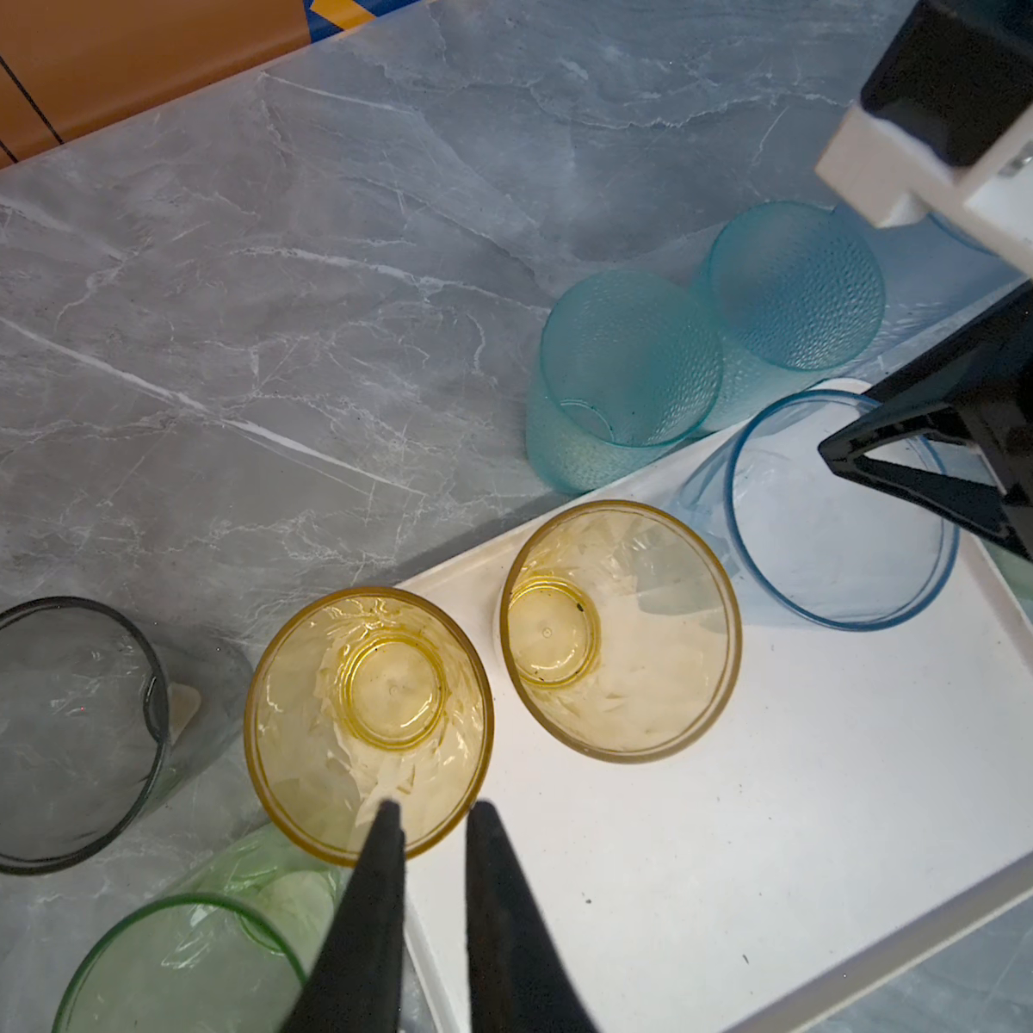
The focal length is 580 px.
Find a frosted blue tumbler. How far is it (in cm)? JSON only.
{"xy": [788, 274], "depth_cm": 26.3}
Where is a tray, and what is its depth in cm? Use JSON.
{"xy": [902, 780], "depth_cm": 31.9}
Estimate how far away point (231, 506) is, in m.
0.355
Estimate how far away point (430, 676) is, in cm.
32.6
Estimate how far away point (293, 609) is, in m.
0.342
